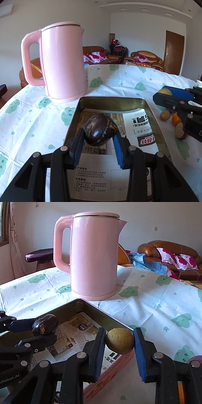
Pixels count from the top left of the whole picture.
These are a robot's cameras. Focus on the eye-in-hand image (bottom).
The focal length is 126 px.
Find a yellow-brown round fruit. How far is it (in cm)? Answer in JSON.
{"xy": [120, 341], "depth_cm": 10.5}
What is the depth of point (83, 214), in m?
0.23
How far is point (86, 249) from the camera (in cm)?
27.5
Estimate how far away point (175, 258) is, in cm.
226.4
